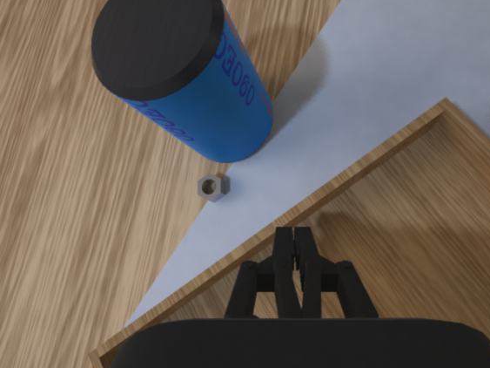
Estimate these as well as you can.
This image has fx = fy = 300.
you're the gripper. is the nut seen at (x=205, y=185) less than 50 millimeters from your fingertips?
No.
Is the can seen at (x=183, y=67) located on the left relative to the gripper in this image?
Yes.
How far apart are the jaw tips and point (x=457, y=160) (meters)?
0.126 meters.
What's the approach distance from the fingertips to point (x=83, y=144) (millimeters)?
130 millimeters.
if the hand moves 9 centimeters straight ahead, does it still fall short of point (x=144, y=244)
No.
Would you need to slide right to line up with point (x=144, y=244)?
No.
